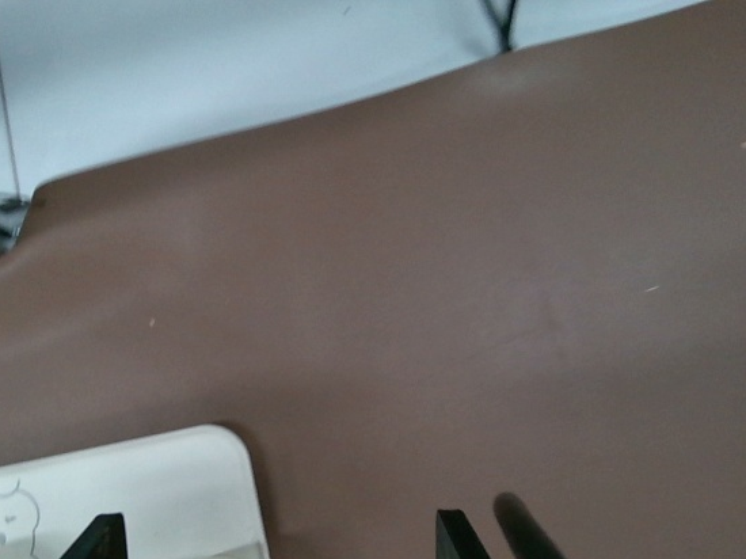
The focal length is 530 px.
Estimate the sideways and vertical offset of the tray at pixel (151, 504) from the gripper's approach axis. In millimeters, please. Left by 116 mm; down by 107 mm
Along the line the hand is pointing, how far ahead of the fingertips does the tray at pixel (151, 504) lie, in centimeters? 23.7 cm
